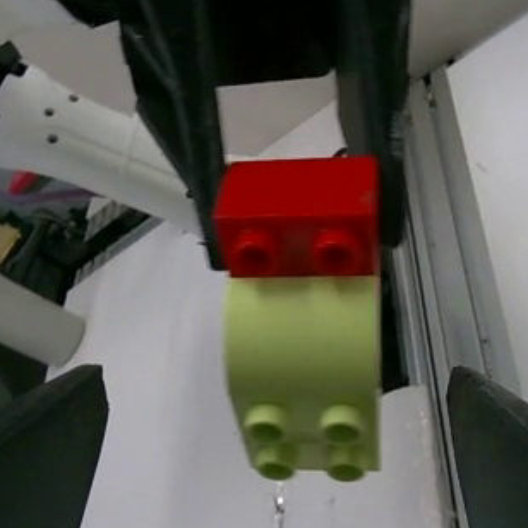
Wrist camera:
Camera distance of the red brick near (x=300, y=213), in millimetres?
131 millimeters
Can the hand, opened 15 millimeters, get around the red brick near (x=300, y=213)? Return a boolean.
False
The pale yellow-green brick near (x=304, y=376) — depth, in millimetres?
139 millimeters
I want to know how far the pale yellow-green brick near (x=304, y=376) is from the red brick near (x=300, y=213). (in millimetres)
34 millimeters
